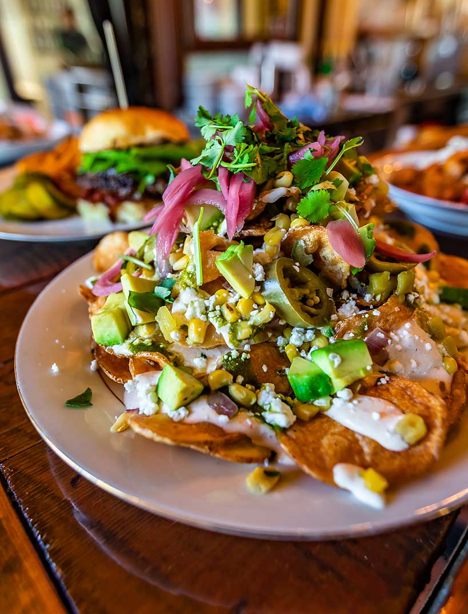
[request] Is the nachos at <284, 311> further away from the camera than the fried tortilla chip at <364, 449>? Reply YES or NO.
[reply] YES
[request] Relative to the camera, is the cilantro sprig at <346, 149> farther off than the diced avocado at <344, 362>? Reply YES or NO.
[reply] YES
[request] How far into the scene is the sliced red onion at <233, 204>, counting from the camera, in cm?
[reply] 28.3 centimeters
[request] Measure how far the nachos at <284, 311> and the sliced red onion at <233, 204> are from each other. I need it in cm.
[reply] 5.9 centimeters
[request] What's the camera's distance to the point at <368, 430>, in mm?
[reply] 239 millimeters
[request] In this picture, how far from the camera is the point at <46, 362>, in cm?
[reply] 28.6 centimeters
